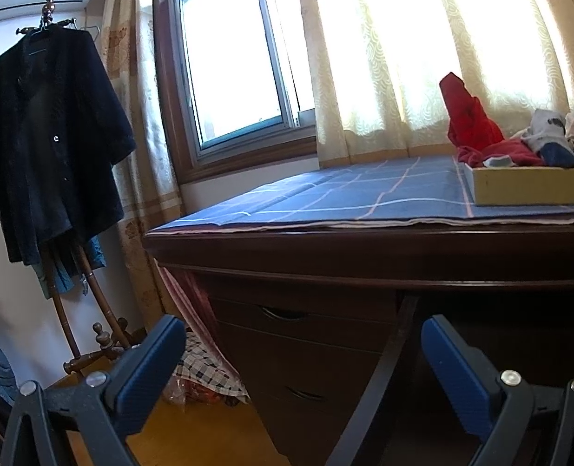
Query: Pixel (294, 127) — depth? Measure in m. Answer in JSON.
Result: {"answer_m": 0.964}
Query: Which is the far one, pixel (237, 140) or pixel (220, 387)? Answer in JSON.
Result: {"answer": "pixel (237, 140)"}
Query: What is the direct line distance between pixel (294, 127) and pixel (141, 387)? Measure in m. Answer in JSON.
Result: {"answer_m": 0.989}
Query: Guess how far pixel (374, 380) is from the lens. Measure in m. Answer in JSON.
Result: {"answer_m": 0.153}
